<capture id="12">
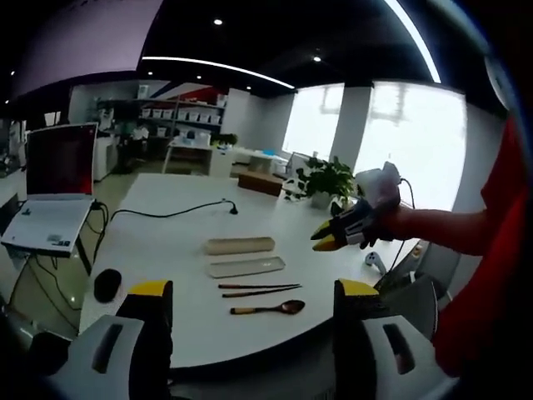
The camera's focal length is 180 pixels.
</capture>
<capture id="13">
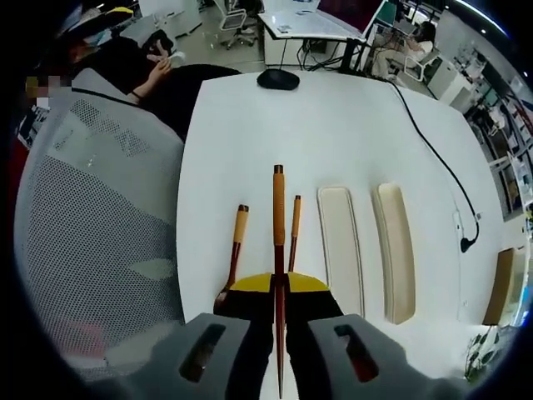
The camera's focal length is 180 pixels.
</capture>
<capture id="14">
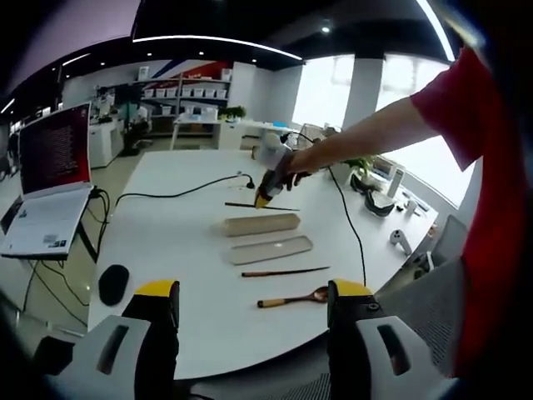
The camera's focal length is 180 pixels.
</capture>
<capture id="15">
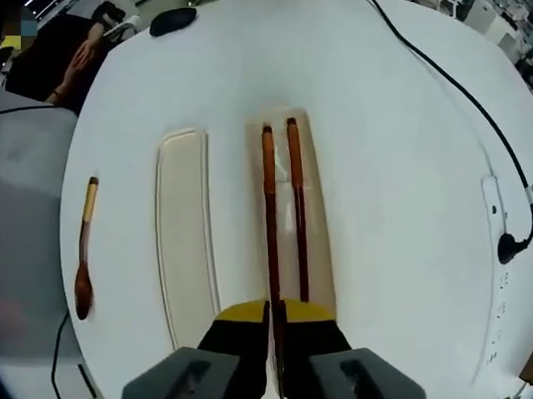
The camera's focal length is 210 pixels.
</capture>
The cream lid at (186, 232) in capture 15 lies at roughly 17.1 cm from the camera.
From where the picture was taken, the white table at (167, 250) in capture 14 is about 37.5 cm away.
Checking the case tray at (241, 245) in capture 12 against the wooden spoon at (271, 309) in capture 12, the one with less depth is the wooden spoon.
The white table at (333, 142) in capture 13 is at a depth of 30.3 cm.
